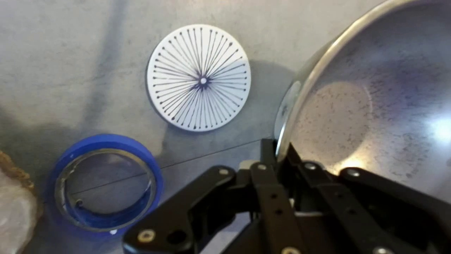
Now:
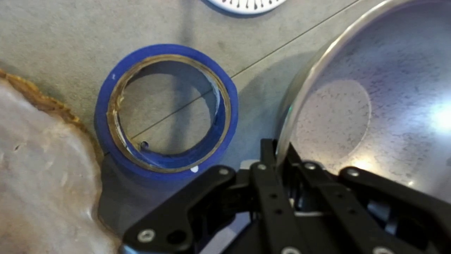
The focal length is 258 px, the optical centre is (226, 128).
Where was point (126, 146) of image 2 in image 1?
[63, 204]
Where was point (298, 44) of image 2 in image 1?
[222, 154]
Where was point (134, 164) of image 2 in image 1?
[65, 219]
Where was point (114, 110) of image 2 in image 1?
[63, 178]
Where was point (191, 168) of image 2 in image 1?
[111, 230]
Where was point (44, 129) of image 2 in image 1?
[3, 186]
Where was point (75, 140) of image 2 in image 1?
[25, 199]
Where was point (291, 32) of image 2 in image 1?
[218, 146]
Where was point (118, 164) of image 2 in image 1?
[53, 212]
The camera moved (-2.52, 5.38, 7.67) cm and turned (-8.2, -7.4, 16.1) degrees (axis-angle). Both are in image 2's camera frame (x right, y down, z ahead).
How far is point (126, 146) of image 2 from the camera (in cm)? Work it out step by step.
Match in image 1: (63, 204)
Lens distortion: small
Without the rotation = (63, 204) rotated by (8.2, 7.4, -16.1) degrees = (130, 195)
Shift in y = 195 - 146 = 49 px
Pixels from centre = 195 - 128 = 67 px
Depth = (focal length * move down - pixels from centre * move ahead) / shift = (258 * 5.38 - 67 * 7.67) / 49 = (1388.04 - 513.89) / 49 = 874.15 / 49 = 17.8 cm
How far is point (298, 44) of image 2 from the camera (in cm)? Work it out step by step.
Match in image 1: (222, 154)
Lens distortion: small
Without the rotation = (222, 154) rotated by (8.2, 7.4, -16.1) degrees = (257, 113)
Shift in y = 113 - 44 = 69 px
Pixels from centre = 113 - 128 = -15 px
Depth = (focal length * move down - pixels from centre * move ahead) / shift = (258 * 5.38 - (-15) * 7.67) / 69 = (1388.04 - (-115.05)) / 69 = 1503.09 / 69 = 21.8 cm
